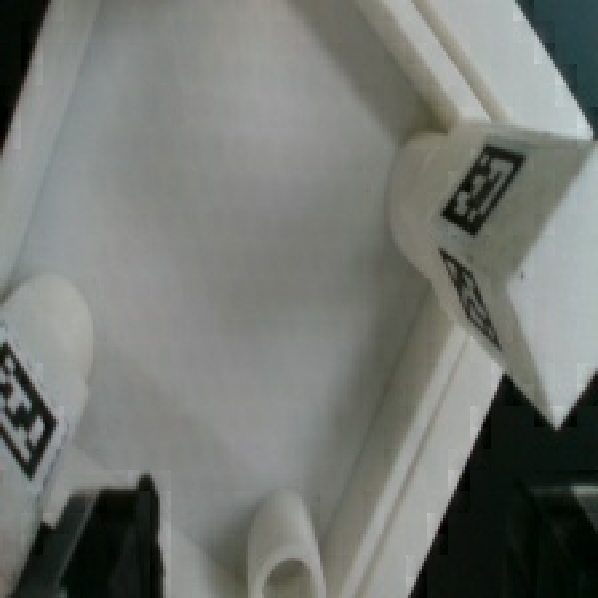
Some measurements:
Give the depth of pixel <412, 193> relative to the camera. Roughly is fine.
0.17 metres
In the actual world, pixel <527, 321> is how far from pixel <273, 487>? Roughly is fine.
0.13 metres
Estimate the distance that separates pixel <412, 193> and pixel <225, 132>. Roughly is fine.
0.08 metres
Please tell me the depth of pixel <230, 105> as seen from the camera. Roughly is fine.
0.17 metres
